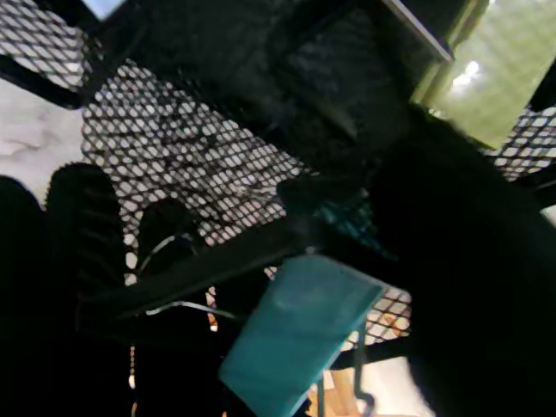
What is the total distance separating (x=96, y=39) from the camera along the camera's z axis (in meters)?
0.14

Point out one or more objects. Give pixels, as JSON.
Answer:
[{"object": "teal binder clip", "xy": [295, 346]}]

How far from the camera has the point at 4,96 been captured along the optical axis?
149 millimetres

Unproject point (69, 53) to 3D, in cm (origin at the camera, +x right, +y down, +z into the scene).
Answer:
(-6.4, -4.8, 13.9)

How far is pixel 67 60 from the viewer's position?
0.463 feet

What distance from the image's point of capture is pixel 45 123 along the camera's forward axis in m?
0.16

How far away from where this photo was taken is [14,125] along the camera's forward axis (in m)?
0.16

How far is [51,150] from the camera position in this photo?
178mm

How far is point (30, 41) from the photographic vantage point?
0.13 metres

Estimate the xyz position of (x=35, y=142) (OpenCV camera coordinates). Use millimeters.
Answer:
(-94, -26, 172)

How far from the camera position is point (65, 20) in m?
0.13
